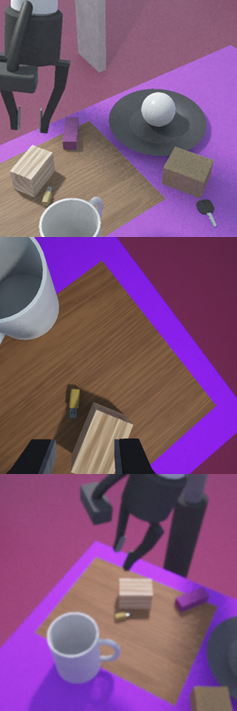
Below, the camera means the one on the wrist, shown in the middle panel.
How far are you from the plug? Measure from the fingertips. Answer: 15.5 centimeters
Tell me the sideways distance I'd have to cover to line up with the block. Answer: Right 0.5 centimeters
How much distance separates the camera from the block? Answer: 22.9 centimeters
